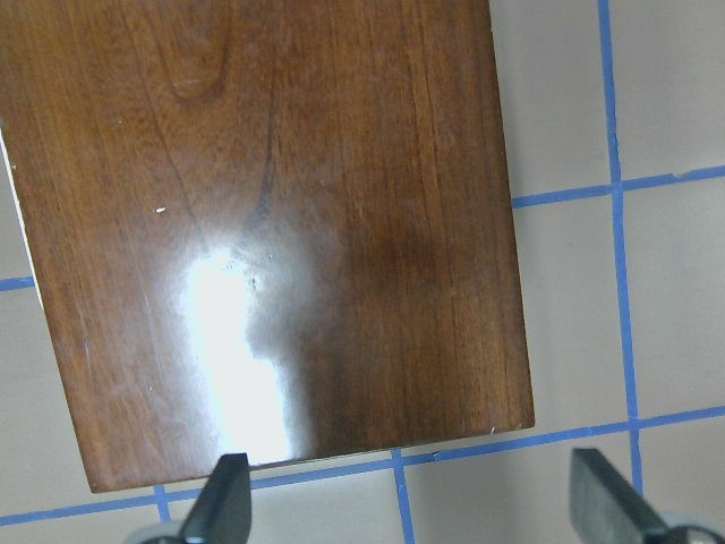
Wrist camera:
The spot at [229, 325] is how far from the camera, in m?

~0.289 meters

If you stretched a string from the spot at [36, 23] straight to the spot at [155, 363], how long would it be, in m?

~0.185 meters

What depth does the camera see the spot at [560, 119] at, in m?

~0.485 meters

I need to know if the spot at [36, 23] is closer than 0.4 meters to the camera. Return a boolean.

true

Distance, the spot at [229, 325] to the spot at [27, 381], in m?

~0.345 meters

Range to the spot at [155, 363], in m?

~0.290 meters

Range to the spot at [370, 56], in m?

~0.271 meters

